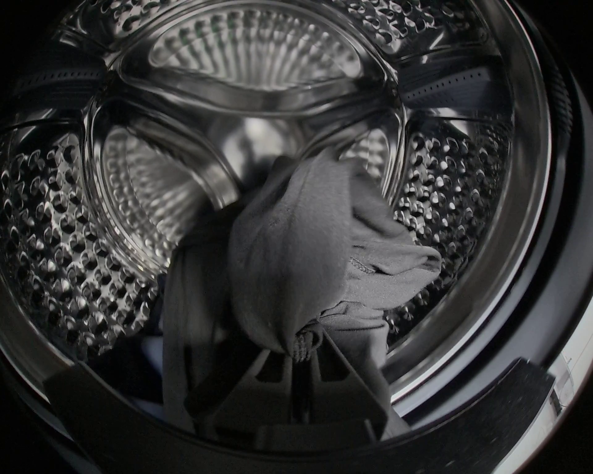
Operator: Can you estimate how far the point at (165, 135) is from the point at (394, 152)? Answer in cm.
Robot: 34.9
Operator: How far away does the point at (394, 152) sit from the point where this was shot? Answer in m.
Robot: 0.240
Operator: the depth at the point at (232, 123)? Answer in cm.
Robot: 14.5
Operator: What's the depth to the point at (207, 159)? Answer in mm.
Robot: 160
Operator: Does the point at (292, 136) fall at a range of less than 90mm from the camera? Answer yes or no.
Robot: No
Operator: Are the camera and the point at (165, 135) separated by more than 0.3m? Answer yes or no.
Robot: No
